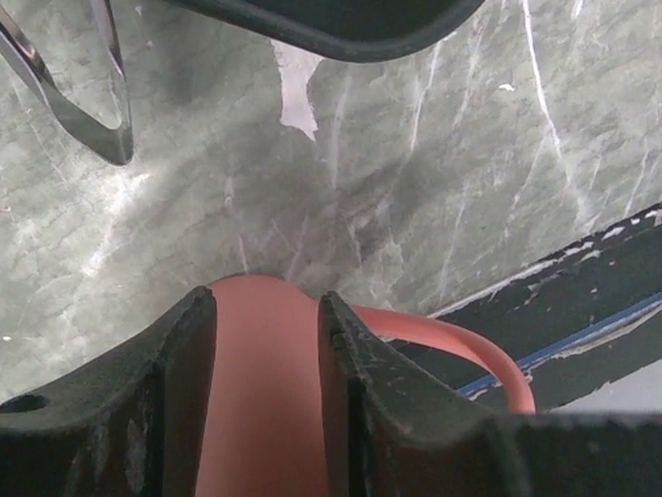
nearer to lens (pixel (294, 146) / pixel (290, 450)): pixel (290, 450)
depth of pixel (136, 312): 20 cm
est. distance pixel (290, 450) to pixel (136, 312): 10 cm
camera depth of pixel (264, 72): 17 cm
